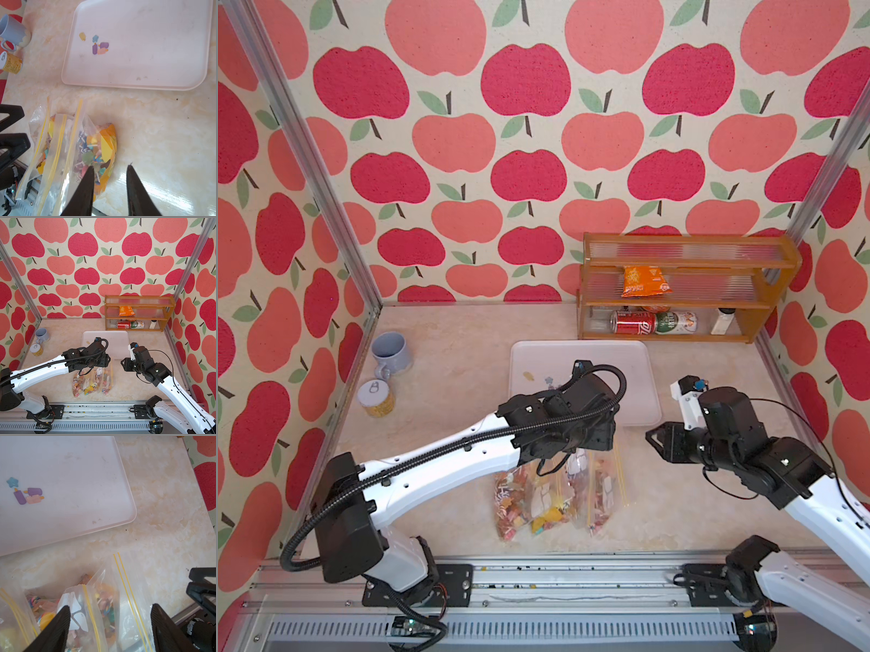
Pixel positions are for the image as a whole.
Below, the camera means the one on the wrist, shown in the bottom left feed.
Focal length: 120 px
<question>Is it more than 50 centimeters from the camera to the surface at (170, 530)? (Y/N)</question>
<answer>N</answer>
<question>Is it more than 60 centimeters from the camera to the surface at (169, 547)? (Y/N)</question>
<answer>N</answer>
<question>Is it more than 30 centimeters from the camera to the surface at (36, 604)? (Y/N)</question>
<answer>N</answer>
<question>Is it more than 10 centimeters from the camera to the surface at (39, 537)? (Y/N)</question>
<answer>Y</answer>
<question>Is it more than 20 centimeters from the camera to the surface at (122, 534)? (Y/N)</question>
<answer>Y</answer>
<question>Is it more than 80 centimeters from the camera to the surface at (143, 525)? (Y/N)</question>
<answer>N</answer>
